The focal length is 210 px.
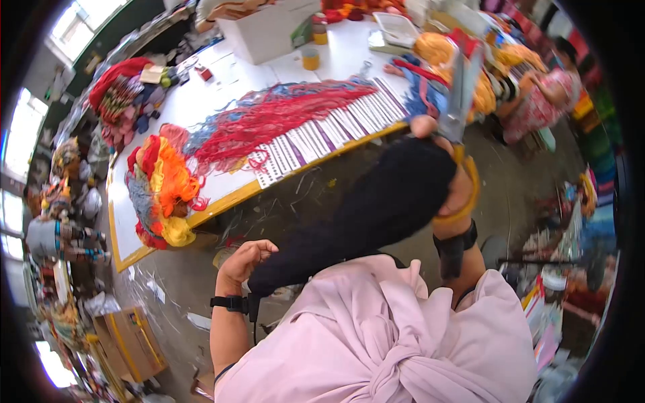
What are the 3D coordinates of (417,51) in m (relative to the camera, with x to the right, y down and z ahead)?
(0.500, -0.750, 0.719)

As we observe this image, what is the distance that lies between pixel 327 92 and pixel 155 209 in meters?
0.84

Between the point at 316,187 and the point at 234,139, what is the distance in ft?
2.32

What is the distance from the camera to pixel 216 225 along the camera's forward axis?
1.39m

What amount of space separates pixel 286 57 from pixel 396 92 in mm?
577

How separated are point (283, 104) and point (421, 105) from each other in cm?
58.1

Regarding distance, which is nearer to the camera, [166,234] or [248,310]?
[248,310]

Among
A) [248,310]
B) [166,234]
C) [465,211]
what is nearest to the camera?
[465,211]

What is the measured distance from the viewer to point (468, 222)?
236 millimetres

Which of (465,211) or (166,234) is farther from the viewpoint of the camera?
(166,234)

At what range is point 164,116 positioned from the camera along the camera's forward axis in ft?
2.94

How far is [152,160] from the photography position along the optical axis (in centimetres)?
65.4

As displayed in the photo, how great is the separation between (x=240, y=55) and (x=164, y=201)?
2.806 ft

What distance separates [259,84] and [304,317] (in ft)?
3.17

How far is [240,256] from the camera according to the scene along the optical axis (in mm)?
371

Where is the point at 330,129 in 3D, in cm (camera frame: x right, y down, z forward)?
(5.8, -27.7, 74.1)

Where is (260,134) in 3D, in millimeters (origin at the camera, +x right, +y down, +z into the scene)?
(-211, -265, 747)

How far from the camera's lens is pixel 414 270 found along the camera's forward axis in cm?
44.8

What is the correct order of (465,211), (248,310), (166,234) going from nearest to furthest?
(465,211) < (248,310) < (166,234)

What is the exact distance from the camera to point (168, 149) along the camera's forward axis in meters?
0.73

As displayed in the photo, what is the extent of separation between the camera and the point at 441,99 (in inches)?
28.54

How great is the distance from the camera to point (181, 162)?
0.77 m
